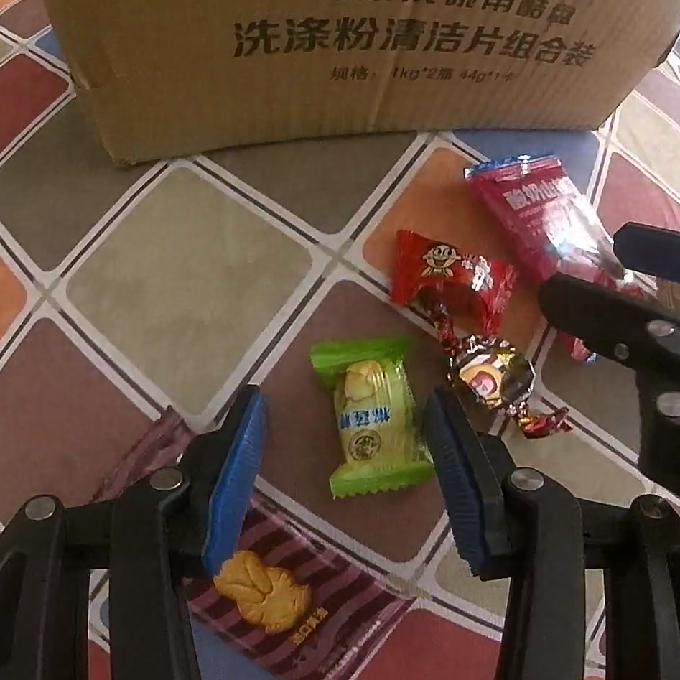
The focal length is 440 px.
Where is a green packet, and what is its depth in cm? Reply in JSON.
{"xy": [374, 418], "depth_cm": 11.5}
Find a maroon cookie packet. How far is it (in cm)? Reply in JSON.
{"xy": [281, 594], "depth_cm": 9.6}
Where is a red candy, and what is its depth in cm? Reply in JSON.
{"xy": [453, 278], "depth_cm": 13.2}
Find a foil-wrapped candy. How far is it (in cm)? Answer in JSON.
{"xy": [492, 378], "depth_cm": 12.0}
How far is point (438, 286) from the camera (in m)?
0.13
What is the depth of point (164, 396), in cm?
12.2
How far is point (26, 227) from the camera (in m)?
0.14
